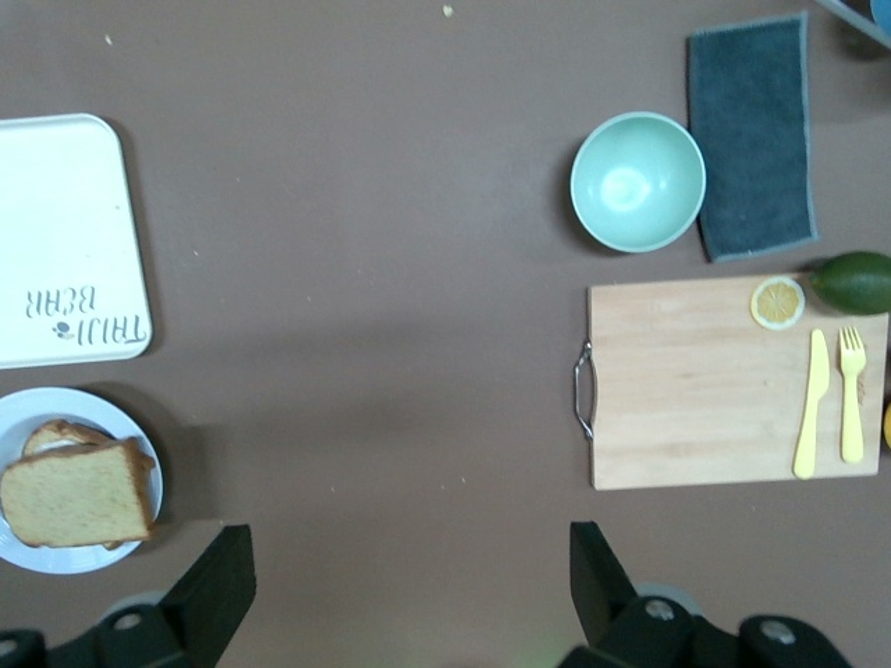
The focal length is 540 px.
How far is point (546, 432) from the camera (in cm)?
62.6
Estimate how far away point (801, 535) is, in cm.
64.1
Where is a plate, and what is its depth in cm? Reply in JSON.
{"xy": [25, 409], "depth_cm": 60.9}
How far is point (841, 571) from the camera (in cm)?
64.7
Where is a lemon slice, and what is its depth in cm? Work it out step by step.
Pixel: (777, 299)
Opposite edges: (758, 322), (797, 284)
Size in pixels = √((797 − 758)² + (322 − 284)²) = 54 px
Actual size ≈ 5.7 cm
Depth = focal length × actual size ÷ size in pixels = 540 × 5.7 ÷ 54 = 57.0 cm
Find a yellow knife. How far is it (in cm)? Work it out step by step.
Pixel: (817, 382)
Opposite edges: (803, 477), (823, 335)
Size in pixels = √((823 − 803)² + (477 − 335)²) = 143 px
Actual size ≈ 16.6 cm
Depth = focal length × actual size ÷ size in pixels = 540 × 16.6 ÷ 143 = 62.7 cm
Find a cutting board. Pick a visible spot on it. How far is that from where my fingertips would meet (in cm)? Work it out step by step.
Where the fingertips would meet: pixel (413, 532), depth ≈ 16.4 cm
Cutting board: pixel (700, 388), depth ≈ 60.5 cm
Ahead = object depth − fingertip depth = 60.5 − 16.4 = 44.1 cm
Right of the fingertips ≈ 29.5 cm
Down from the fingertips ≈ 0.0 cm
Total distance = √(ahead² + right² + down²) = √(44.1² + 29.5² + 0.0²) = 53.1 cm
